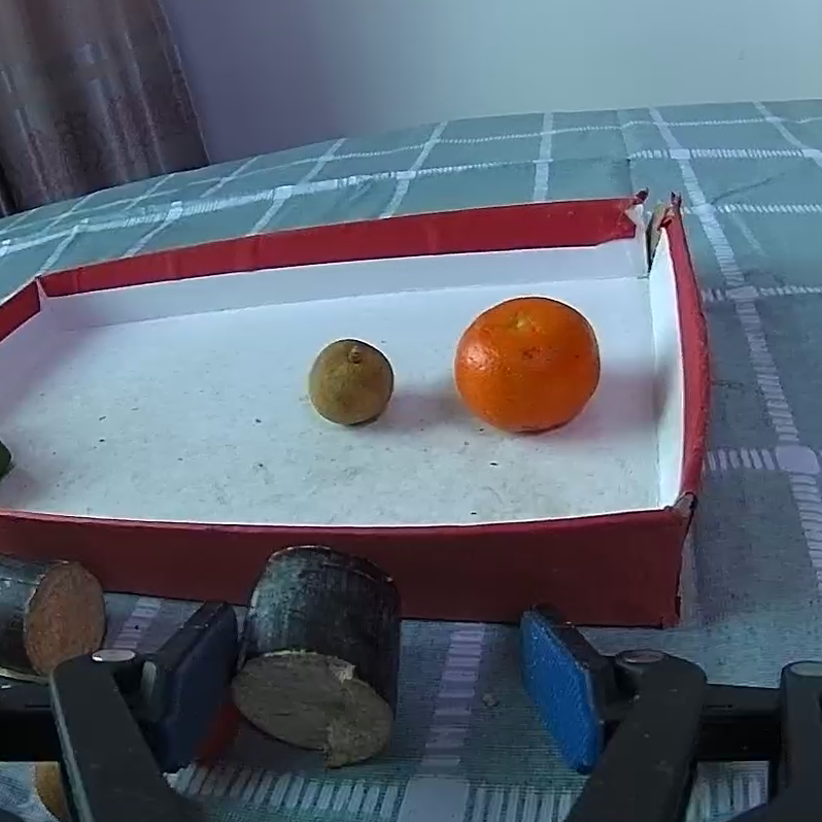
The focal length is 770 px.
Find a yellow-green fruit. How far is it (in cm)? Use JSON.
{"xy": [348, 383], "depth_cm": 24.7}
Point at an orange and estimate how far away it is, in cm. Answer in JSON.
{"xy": [526, 365], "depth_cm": 21.7}
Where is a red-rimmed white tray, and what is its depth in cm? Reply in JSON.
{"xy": [142, 387], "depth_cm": 31.5}
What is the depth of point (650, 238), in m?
0.294
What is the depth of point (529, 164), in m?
0.469
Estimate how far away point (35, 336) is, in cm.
38.2
